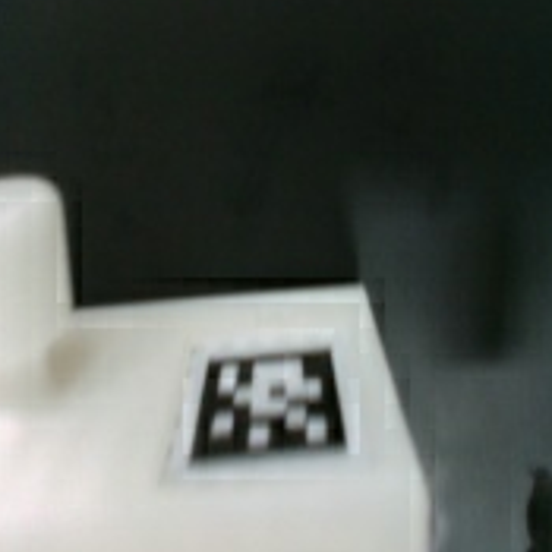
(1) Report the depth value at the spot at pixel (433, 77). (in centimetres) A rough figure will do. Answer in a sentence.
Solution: The camera is 9 cm from the spot at pixel (433, 77).
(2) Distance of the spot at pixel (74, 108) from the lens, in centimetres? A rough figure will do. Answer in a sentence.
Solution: I'd say 9 cm.
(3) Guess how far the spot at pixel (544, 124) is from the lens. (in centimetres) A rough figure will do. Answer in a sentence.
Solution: The spot at pixel (544, 124) sits about 9 cm away.
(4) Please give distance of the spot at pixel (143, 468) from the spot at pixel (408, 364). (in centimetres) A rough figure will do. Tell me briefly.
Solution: Looks like 6 cm.
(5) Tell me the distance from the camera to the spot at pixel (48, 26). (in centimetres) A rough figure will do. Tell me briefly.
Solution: Around 9 cm.
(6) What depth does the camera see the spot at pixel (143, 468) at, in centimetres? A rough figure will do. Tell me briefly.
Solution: 6 cm.
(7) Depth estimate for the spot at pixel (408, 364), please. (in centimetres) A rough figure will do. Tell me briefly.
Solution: 10 cm.
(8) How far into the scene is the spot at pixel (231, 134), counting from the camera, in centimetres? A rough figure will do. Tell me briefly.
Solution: 9 cm or so.
